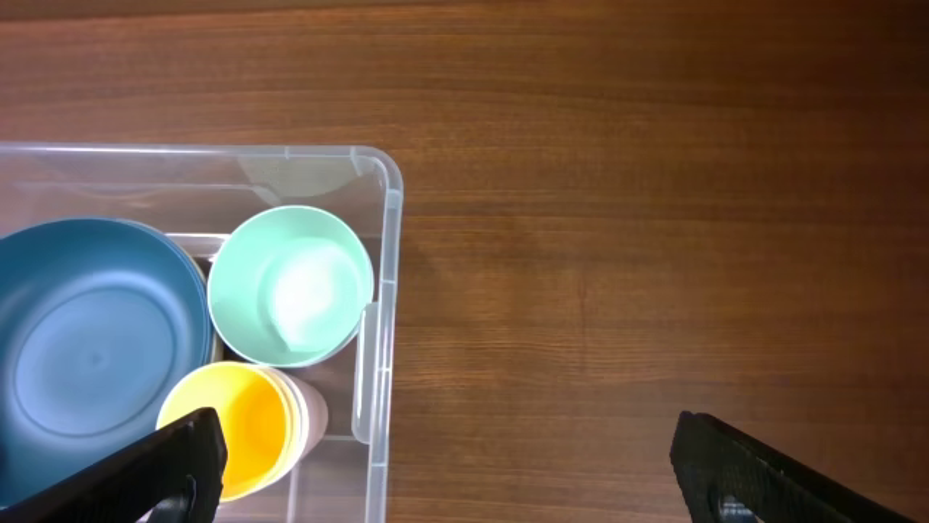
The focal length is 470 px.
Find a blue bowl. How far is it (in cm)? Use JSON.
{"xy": [105, 317], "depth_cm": 38.0}
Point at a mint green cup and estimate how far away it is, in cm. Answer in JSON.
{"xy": [292, 275], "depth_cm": 39.0}
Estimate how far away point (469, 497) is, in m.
0.37
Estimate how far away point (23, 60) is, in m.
0.48
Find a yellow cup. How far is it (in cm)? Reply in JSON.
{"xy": [227, 385], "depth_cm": 27.4}
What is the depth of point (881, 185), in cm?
43.6
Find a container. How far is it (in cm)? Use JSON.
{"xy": [189, 189], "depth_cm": 34.0}
